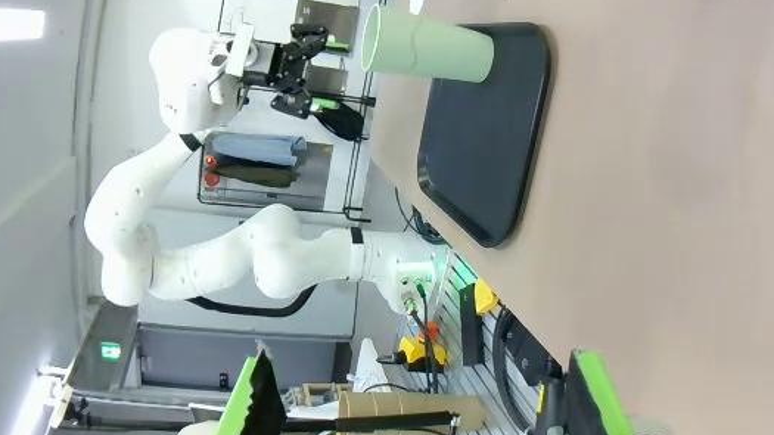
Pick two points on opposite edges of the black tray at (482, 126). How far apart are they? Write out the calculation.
Actual size ≈ 26.4 cm
Edge pixels: (461, 227), (502, 24)
Size in pixels = sqrt((502 - 461)^2 + (227 - 24)^2) = 207 px
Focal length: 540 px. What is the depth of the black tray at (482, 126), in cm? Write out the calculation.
Depth = focal length * actual size / size in pixels = 540 * 26.4 / 207 = 68.9 cm
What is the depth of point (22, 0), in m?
2.258
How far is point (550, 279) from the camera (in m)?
0.513
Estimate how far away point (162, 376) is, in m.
4.860
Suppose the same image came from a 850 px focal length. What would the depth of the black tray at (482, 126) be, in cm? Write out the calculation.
Depth = focal length * actual size / size in pixels = 850 * 26.4 / 207 = 108.4 cm
